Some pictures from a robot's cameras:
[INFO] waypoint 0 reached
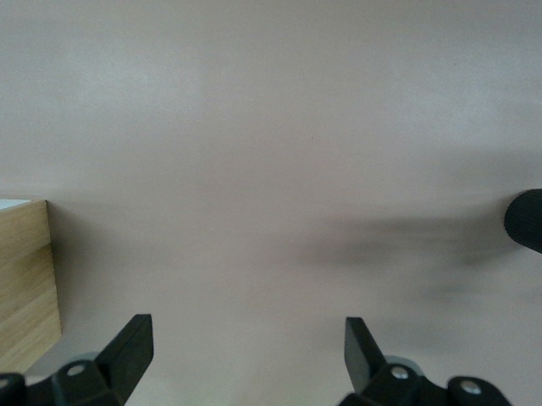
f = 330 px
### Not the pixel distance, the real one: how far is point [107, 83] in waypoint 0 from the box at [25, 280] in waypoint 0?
32.8 cm

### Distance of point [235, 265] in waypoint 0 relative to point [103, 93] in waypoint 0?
33.9 cm

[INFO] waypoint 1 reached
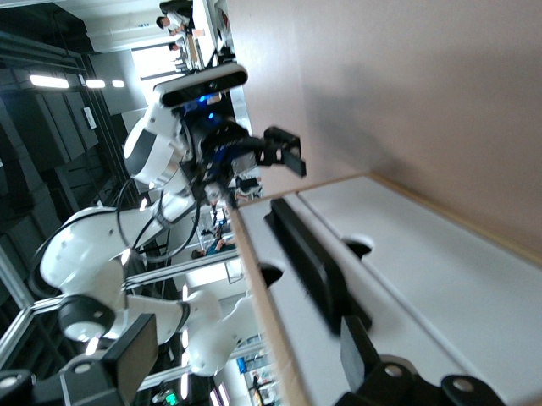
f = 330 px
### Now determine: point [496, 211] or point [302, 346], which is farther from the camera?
point [496, 211]

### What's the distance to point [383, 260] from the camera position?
26.3 cm

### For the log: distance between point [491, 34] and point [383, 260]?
18.1 cm

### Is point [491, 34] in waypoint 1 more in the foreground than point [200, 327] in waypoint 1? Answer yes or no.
yes

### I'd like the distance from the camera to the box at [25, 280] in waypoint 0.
49.9 cm

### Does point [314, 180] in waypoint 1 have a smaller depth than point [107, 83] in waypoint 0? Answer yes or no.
no

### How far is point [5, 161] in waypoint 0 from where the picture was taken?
52.2 cm

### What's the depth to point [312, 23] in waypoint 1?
52.4 cm

